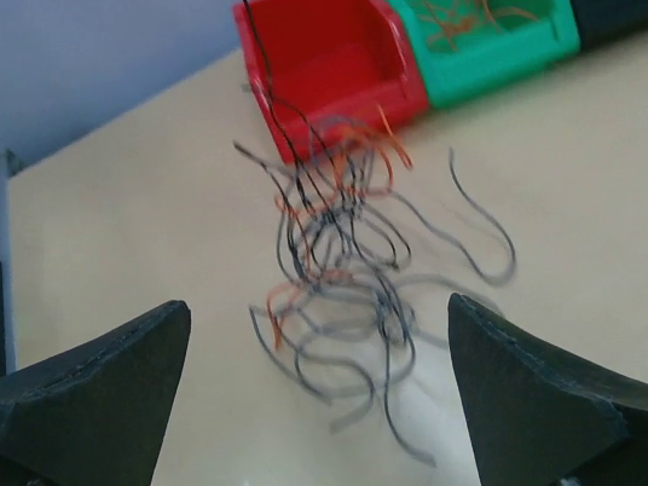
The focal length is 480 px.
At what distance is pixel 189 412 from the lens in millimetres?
291

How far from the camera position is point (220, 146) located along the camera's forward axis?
452mm

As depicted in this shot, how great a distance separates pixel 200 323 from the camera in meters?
0.330

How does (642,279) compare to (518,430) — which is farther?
(642,279)

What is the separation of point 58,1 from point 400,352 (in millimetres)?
511

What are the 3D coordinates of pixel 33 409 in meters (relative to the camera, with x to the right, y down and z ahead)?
(-0.044, 0.025, 0.073)

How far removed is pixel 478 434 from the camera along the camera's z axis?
0.119m

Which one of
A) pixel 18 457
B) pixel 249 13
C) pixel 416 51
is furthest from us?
pixel 249 13

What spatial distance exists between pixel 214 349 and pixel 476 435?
0.224m

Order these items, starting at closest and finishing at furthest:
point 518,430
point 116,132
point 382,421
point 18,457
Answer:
point 18,457, point 518,430, point 382,421, point 116,132

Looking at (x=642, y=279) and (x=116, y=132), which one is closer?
(x=642, y=279)

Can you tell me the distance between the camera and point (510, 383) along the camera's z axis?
9.6 cm

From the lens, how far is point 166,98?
1.782ft

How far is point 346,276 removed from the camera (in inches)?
12.54

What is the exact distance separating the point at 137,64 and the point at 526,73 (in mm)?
442

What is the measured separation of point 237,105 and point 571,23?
307mm

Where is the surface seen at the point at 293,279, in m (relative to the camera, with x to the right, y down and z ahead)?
(-0.021, 0.025, 0.330)

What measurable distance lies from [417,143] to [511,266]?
0.136m

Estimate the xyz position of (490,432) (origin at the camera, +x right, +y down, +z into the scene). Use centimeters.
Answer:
(3.9, 4.4, 10.9)

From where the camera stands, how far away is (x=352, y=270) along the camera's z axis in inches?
12.63

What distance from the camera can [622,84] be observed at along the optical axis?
353 mm

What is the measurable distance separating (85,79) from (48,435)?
0.585 meters
